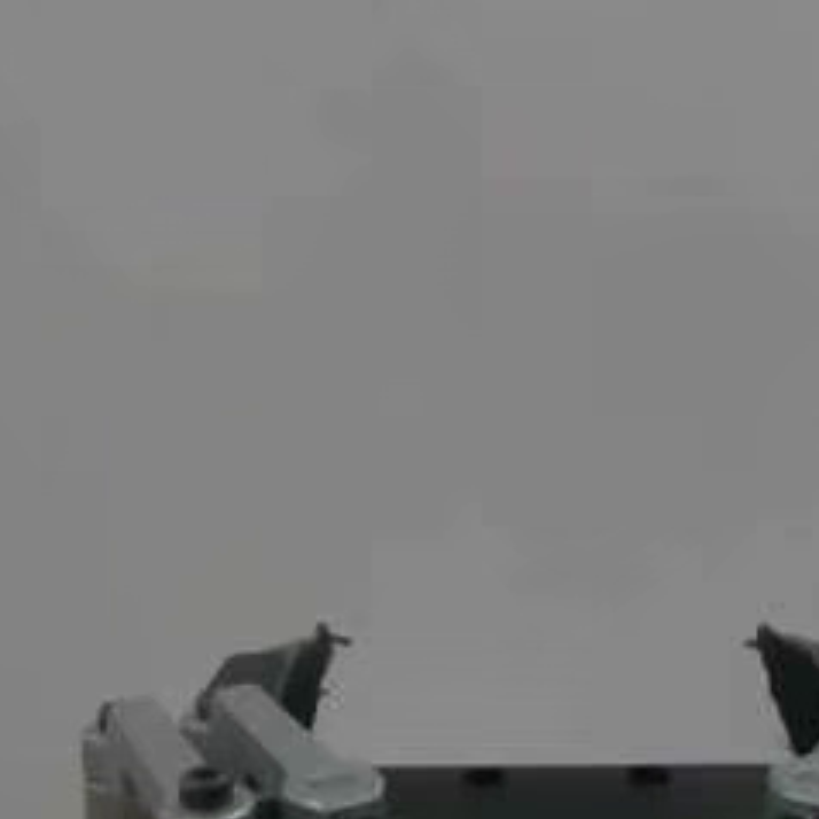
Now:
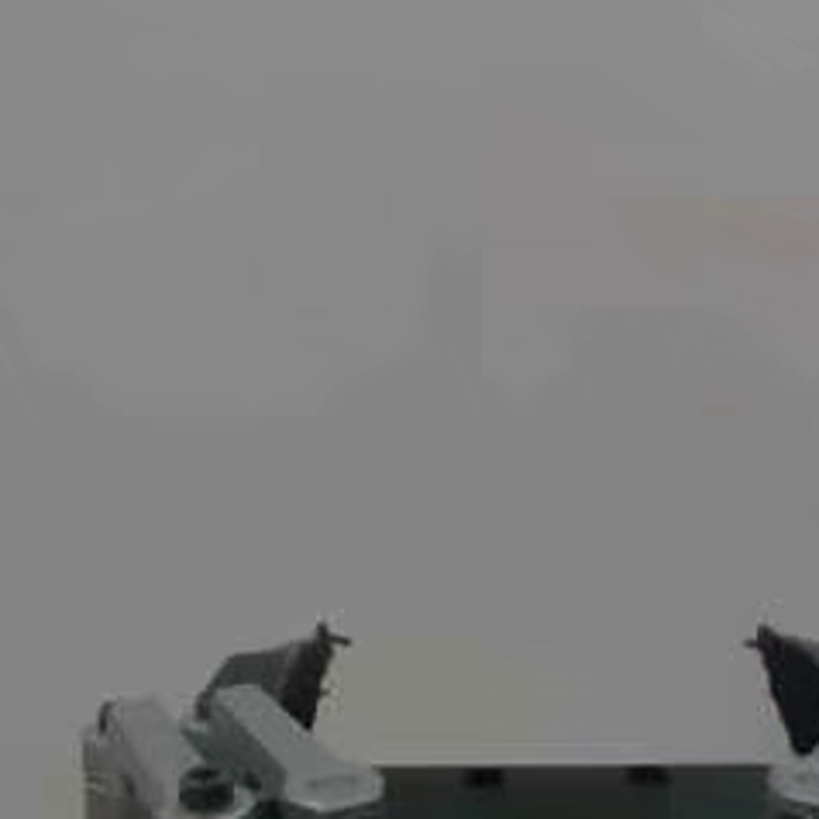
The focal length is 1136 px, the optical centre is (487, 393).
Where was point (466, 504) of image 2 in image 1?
[456, 334]
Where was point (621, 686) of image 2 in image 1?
[612, 507]
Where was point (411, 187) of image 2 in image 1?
[390, 13]
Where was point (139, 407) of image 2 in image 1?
[125, 247]
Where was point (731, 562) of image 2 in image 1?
[718, 384]
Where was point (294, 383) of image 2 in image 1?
[280, 218]
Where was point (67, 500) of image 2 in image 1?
[59, 342]
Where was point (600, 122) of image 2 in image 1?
out of view
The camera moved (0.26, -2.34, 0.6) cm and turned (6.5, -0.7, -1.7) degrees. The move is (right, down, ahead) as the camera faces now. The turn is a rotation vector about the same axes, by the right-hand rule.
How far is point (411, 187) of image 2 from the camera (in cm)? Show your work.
In image 1: (390, 13)
Lens distortion: small
With the camera's turn undone = (390, 13) rotated by (-6.5, 0.7, 1.7) degrees = (416, 149)
Shift in y = 149 - 187 = -38 px
Pixels from centre = 149 - 393 = -244 px
Depth = (focal length * move down - pixels from centre * move ahead) / shift = (1136 * (-2.34) - (-244) * 0.6) / (-38) = (-2658.24 - (-146.4)) / (-38) = -2511.84 / (-38) = 66.1 cm
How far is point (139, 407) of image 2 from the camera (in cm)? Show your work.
In image 1: (125, 247)
Lens distortion: small
With the camera's turn undone = (125, 247) rotated by (-6.5, 0.7, 1.7) degrees = (146, 367)
Shift in y = 367 - 407 = -40 px
Pixels from centre = 367 - 393 = -26 px
Depth = (focal length * move down - pixels from centre * move ahead) / shift = (1136 * (-2.34) - (-26) * 0.6) / (-40) = (-2658.24 - (-15.6)) / (-40) = -2642.64 / (-40) = 66.1 cm
